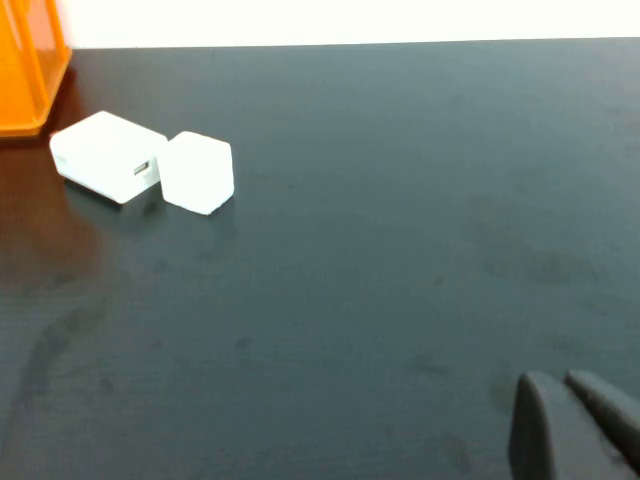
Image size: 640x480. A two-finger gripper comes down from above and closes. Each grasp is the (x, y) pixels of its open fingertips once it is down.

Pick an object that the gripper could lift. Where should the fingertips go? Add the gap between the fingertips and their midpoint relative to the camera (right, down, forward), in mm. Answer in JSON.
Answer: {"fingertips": [[157, 173], [238, 200]], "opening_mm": 56, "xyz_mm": [-71, -39, 354]}

